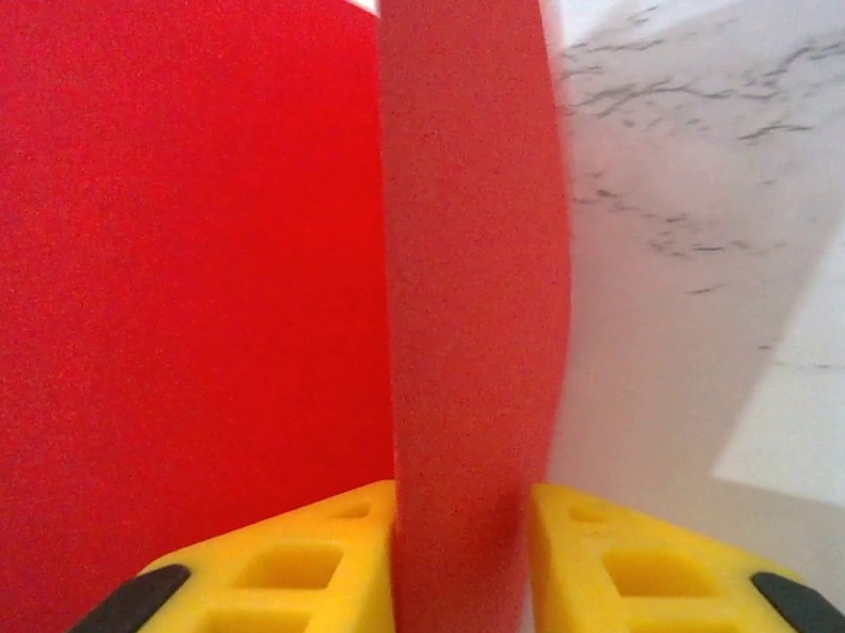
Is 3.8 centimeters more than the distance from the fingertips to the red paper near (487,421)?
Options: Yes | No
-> Yes
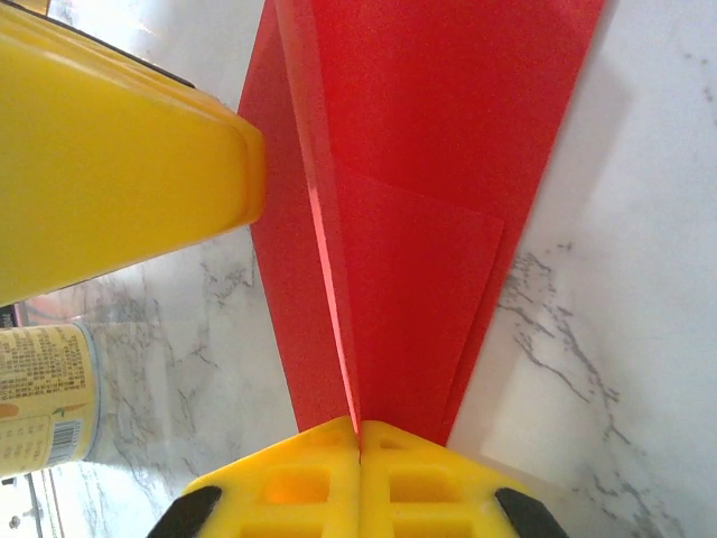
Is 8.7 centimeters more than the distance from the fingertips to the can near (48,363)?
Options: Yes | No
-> No
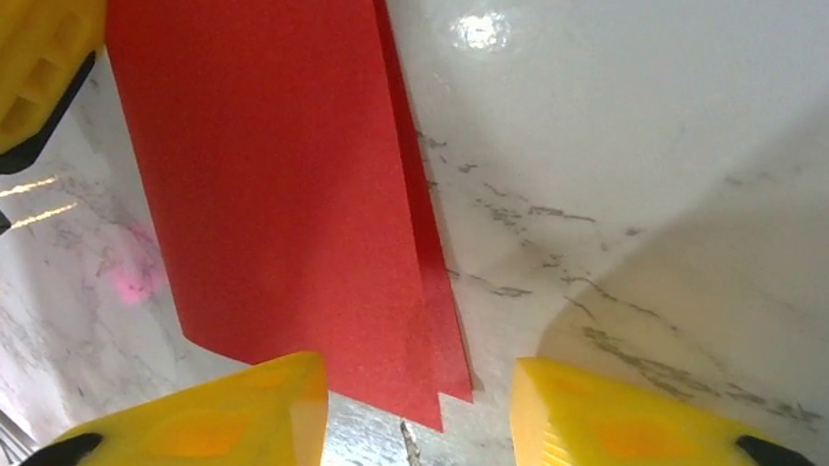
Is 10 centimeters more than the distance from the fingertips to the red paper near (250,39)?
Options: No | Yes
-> Yes
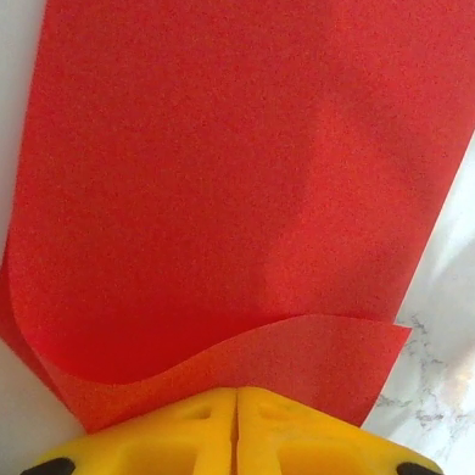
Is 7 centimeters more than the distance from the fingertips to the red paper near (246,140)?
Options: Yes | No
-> Yes
